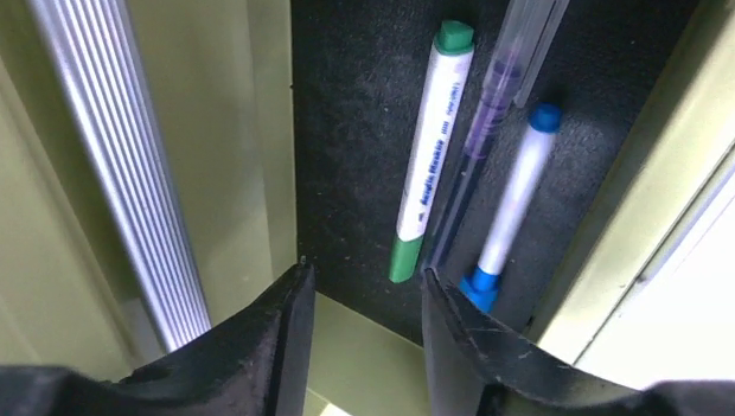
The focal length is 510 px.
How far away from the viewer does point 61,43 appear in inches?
2.66

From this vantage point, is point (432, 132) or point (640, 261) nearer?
point (640, 261)

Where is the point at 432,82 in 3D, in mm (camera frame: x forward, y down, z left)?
(165, -40, -21)

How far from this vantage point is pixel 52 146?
7.2 cm

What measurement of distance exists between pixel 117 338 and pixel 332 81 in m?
0.131

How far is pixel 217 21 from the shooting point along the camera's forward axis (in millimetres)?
108

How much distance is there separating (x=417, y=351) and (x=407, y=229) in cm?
12.8

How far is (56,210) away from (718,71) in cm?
10.5

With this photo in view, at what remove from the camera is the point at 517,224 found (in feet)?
0.610

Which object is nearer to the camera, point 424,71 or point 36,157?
point 36,157

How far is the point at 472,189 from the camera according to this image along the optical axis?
18.9cm

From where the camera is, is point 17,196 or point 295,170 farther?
point 295,170

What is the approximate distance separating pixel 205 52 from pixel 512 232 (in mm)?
127

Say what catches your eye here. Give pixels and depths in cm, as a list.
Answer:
- drawer (351,110): 20.4 cm

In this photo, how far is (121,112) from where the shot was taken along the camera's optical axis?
8.0 centimetres

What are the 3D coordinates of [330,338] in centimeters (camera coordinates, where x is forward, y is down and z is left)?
(28.1, 7.2, 2.1)

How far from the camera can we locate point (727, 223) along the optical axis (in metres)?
0.170

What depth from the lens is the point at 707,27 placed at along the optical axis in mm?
91
